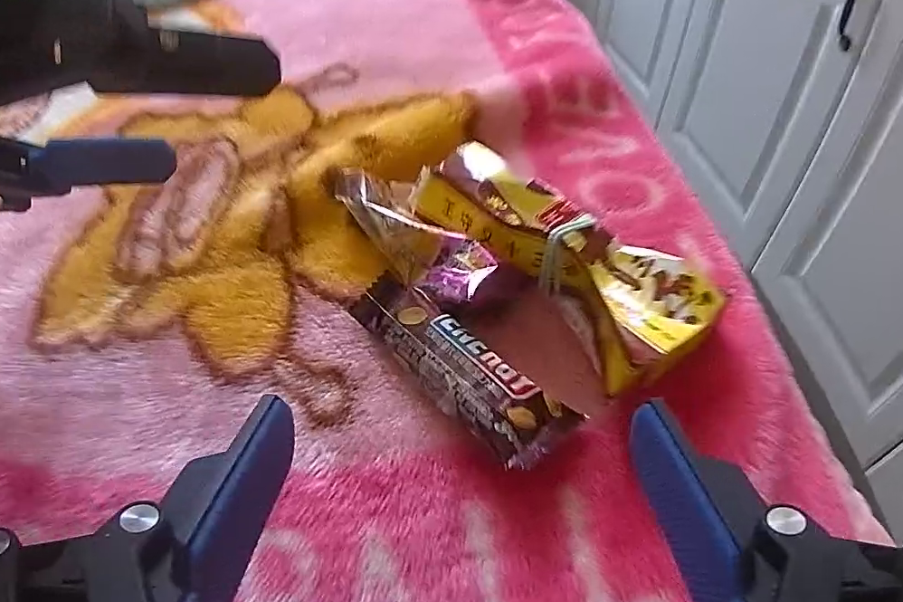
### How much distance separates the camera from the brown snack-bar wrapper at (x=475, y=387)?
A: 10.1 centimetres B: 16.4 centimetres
B

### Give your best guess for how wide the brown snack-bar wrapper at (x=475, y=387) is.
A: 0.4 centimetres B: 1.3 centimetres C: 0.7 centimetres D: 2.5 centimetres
D

